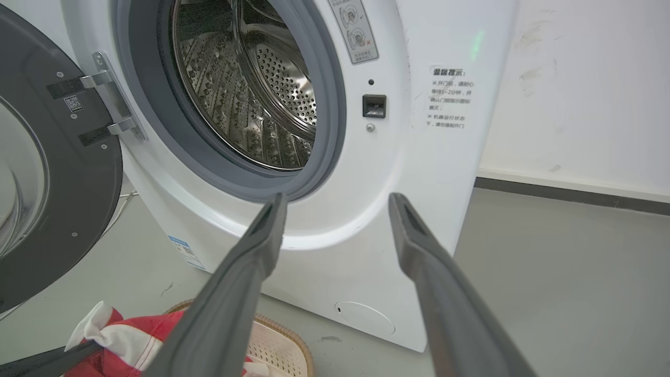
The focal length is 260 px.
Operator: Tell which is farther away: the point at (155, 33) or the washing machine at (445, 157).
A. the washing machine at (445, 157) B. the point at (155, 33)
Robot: B
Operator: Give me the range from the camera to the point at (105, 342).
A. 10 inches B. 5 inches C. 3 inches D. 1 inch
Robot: A
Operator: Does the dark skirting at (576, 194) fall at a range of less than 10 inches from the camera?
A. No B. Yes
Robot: A
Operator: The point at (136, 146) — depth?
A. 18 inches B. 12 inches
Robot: A
